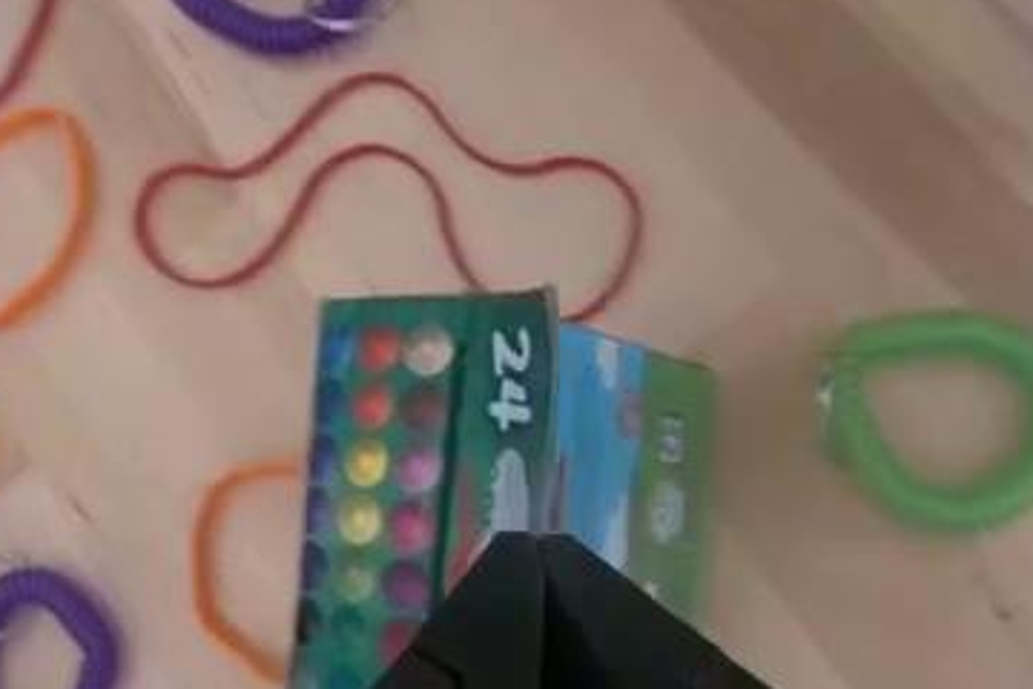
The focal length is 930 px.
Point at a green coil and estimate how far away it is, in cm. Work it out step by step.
Location: (968, 506)
Edge pixels: (955, 311), (955, 532)
Size in pixels = 532 − 311 = 221 px
Physical size ≈ 4.6 cm
Distance = focal length × physical size ÷ size in pixels = 930 × 4.6 ÷ 221 = 19.4 cm
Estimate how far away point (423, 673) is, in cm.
7.0
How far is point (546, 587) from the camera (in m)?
0.089
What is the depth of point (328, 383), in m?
0.137
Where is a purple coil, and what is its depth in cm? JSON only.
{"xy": [30, 589], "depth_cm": 24.9}
